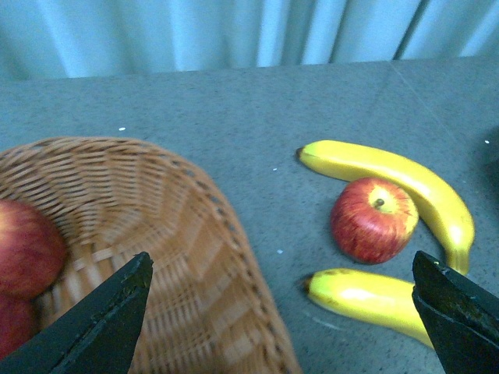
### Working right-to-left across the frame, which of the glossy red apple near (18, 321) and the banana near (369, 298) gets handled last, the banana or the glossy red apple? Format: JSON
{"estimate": "the glossy red apple"}

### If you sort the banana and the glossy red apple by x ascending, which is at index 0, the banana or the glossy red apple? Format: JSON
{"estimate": "the glossy red apple"}

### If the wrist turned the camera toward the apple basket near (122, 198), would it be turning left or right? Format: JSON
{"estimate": "left"}

